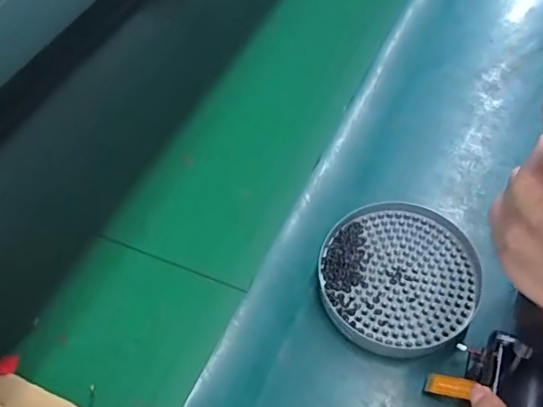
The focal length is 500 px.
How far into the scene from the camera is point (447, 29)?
525 mm

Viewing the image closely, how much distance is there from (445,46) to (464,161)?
155 mm

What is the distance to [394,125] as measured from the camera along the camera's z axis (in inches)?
17.68

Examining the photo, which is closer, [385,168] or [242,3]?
[385,168]

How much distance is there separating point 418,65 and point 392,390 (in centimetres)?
31.6

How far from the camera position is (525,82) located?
47.2 cm

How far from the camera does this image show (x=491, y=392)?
0.896 feet

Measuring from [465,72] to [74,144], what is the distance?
40.9 cm

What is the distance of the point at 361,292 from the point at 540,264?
160 mm

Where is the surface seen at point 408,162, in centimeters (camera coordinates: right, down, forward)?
(11.8, -3.5, 42.5)

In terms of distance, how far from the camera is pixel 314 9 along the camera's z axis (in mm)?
720

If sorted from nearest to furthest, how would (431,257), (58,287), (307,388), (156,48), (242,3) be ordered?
1. (307,388)
2. (431,257)
3. (58,287)
4. (156,48)
5. (242,3)

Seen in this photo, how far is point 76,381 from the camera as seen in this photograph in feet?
1.151

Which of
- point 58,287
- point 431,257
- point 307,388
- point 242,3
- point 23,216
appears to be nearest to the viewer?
point 307,388

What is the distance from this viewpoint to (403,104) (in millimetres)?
466

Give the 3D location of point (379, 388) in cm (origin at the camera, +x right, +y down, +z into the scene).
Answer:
(7.2, 12.2, 32.4)

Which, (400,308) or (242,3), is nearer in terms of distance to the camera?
(400,308)

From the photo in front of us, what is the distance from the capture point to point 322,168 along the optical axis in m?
0.422

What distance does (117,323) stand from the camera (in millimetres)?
377

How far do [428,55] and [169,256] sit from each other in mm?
321

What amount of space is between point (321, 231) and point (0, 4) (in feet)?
1.627

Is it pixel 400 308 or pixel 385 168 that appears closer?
pixel 400 308

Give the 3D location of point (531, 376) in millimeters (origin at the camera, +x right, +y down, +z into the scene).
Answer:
(170, 113, 314)
